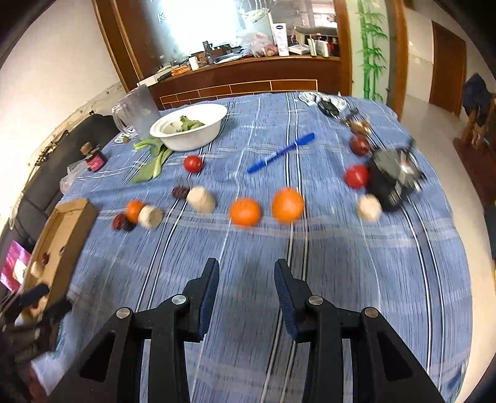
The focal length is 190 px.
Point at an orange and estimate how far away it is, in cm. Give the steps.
Pixel: (288, 205)
Edge pixels: (278, 220), (297, 191)
Size in pixels = √((297 - 278)² + (220 - 191)²) = 35 px
Physical size ≈ 3.5 cm
Distance = focal length × physical size / size in pixels = 190 × 3.5 / 35 = 19.0 cm
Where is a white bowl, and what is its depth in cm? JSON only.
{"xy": [209, 113], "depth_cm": 35.2}
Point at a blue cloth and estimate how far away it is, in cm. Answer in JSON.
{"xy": [403, 265], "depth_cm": 13.8}
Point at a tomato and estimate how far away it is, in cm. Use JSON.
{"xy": [193, 164], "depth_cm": 27.9}
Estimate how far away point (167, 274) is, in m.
0.19
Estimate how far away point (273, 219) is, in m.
0.21
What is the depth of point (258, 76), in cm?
67.9
